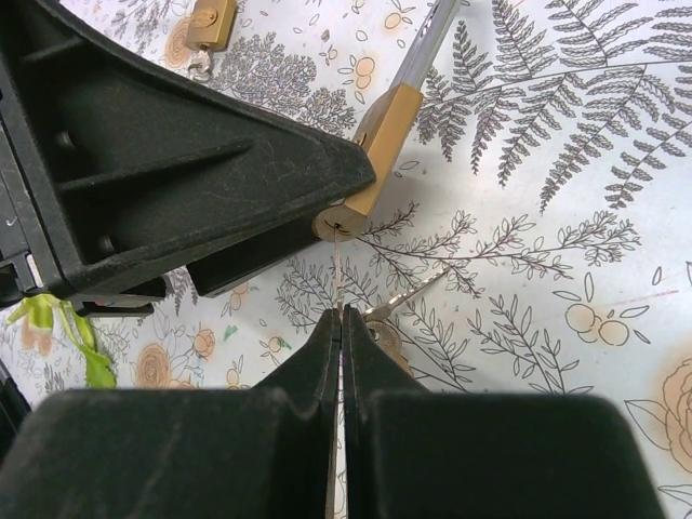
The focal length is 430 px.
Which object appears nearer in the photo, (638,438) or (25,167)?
(25,167)

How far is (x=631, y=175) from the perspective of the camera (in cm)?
13.8

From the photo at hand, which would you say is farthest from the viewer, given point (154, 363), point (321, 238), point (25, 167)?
point (154, 363)

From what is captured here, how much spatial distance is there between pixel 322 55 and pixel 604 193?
156 millimetres

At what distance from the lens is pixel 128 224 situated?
0.364ft

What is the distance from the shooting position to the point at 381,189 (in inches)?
5.00

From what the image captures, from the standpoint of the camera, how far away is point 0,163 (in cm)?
9.6

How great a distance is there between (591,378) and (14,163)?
0.17 meters

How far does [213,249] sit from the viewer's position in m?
0.11

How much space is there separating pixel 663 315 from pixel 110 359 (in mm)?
329

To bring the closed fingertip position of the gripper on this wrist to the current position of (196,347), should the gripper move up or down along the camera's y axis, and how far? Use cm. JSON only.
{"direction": "down", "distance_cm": 3.1}

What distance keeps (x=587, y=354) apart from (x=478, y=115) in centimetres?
9.9

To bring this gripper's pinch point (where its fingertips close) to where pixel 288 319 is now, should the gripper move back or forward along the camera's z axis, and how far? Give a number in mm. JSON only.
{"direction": "forward", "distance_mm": 66}

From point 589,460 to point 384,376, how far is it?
0.190 feet

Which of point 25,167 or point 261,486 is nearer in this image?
point 261,486

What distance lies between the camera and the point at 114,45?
110 mm

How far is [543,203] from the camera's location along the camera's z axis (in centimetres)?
15.3

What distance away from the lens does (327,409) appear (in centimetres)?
6.6

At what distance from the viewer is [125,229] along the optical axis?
0.11m

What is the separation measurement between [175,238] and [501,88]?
137mm

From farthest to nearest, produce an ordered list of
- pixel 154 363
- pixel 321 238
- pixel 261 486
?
pixel 154 363 > pixel 321 238 > pixel 261 486

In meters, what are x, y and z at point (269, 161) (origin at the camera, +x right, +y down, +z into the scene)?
(-0.021, -0.029, 0.119)

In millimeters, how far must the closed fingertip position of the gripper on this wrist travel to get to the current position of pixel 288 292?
74

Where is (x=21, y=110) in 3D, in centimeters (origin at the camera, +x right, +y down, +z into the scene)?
(-7.5, -3.6, 9.7)

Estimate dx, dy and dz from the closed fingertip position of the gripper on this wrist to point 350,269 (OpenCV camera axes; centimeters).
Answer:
(0.3, -1.7, 4.8)

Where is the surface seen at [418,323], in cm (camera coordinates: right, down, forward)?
(3.0, 2.4, 17.4)
